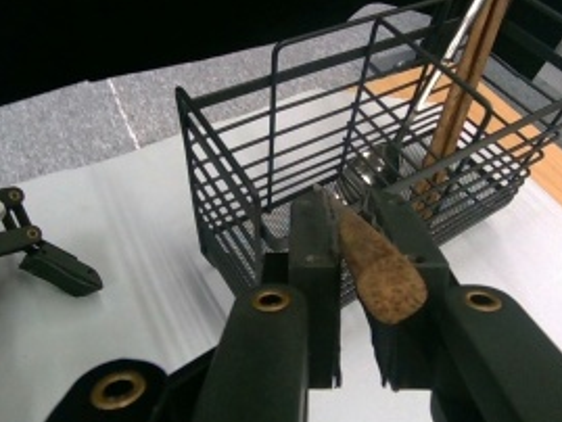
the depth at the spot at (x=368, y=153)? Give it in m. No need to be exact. It's about 0.29 m away.
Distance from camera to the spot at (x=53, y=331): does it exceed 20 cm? Yep.
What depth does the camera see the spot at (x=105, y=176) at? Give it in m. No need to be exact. I'd say 0.33 m.
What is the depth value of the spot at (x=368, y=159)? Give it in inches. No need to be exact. Maybe 11 in.
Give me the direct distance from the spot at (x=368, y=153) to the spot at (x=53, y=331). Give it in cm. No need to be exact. Somewhere around 21 cm.
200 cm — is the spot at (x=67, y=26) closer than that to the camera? Yep.
